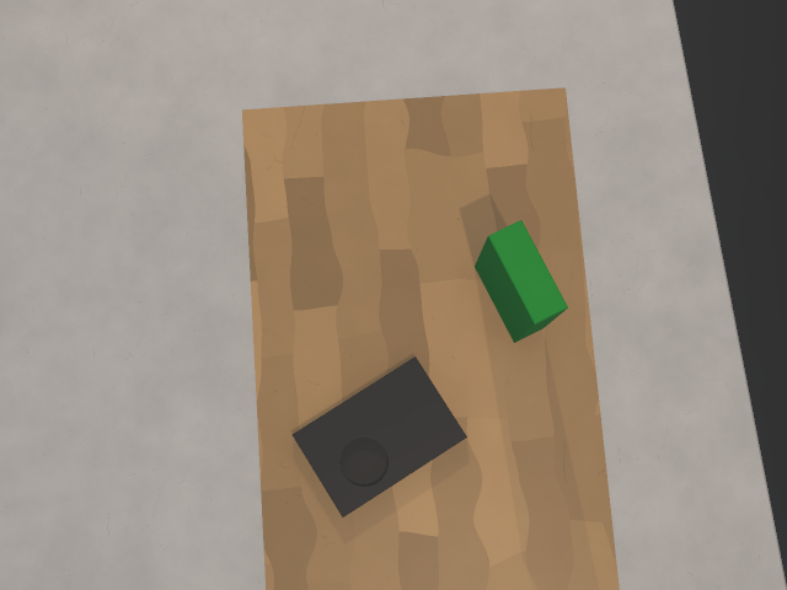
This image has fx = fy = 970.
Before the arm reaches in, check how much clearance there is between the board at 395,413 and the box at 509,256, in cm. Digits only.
8.2
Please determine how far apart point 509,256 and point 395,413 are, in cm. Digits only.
18.6
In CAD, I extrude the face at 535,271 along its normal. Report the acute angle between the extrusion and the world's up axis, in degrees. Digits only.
0
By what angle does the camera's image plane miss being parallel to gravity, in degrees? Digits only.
81
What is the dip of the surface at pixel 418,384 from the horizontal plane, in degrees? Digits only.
0
